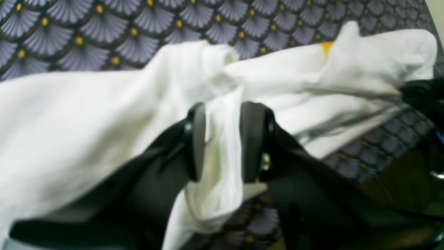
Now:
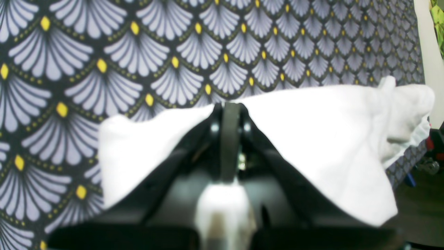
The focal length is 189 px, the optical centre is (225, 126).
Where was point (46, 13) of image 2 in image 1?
moved
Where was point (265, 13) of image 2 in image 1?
out of view
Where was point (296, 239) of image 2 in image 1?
on the gripper
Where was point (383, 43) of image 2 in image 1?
out of view
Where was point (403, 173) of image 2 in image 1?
[415, 134]
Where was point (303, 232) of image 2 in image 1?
on the gripper
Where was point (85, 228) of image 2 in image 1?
on the gripper
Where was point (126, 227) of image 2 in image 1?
on the gripper
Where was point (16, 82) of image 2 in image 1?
out of view
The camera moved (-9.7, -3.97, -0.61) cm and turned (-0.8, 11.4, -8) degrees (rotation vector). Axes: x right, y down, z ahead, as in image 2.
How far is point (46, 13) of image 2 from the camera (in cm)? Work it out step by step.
Same point in image 1: it moved, so can't triangulate
Estimated depth ~ 8.5 cm
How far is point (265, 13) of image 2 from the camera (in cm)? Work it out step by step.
Same point in image 1: out of view, so can't triangulate
Estimated depth ~ 15.5 cm
